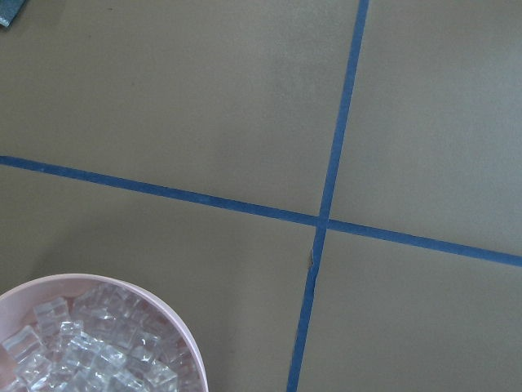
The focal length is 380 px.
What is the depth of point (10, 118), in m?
0.392
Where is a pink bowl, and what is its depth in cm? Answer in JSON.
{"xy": [17, 302], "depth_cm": 29.7}
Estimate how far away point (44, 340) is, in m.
0.323
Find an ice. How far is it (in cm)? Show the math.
Pixel: (24, 343)
Endpoints: (15, 334), (30, 354)
Apparent span = sqrt((30 - 15)^2 + (354 - 334)^2) = 25 px
True span ≈ 2.2 cm
Depth = focal length * true span / apparent span = 380 * 2.2 / 25 = 33.4 cm
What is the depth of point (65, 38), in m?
0.399
